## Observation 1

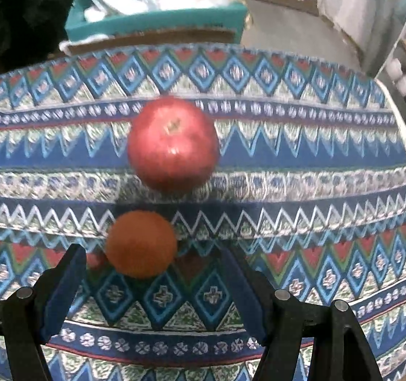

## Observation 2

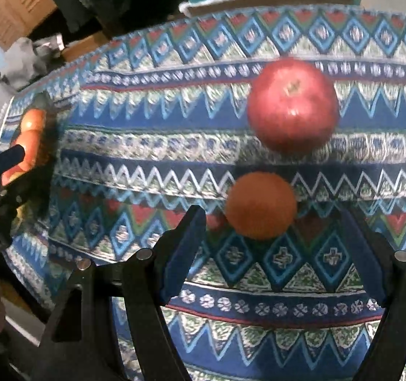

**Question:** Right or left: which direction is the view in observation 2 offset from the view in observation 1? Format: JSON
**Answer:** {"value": "left"}

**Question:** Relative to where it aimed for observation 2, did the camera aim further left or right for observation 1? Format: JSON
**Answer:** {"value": "right"}

